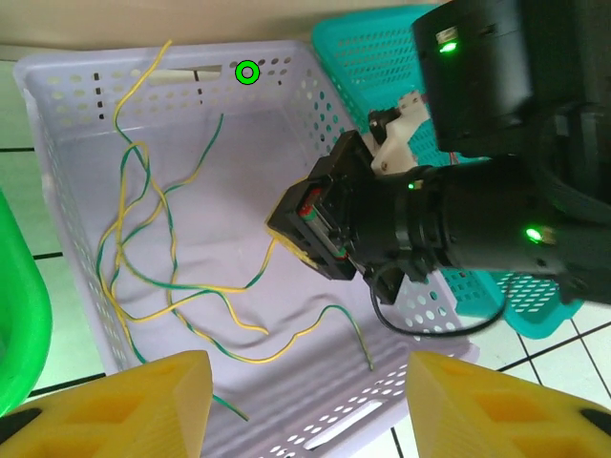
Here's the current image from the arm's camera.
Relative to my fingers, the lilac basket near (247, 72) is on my left.
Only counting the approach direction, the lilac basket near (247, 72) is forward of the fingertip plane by 333 mm.
